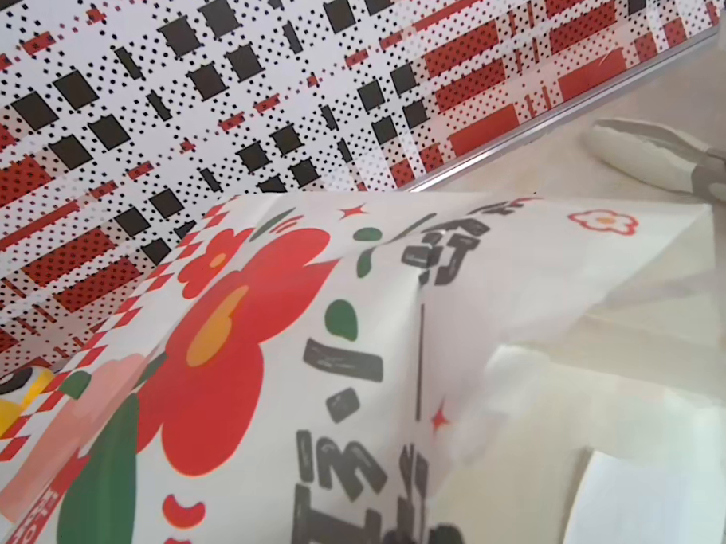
- Is point (379, 99) less than 20 centimeters out from the lens?
- nope
- Tell me the distance from the camera to point (254, 160). A rough figure will do.
- 46 centimeters
- Straight-line distance, point (254, 160) to point (267, 342)? A rough figure will do.
- 32 centimeters
- Does point (449, 152) or point (267, 342) sit farther from the camera?
- point (449, 152)
- What is the depth value of point (388, 454)? A rough figure will do.
- 12 centimeters
- From where the camera is, is point (275, 8) the more distant one compared to point (111, 303)?
- nope
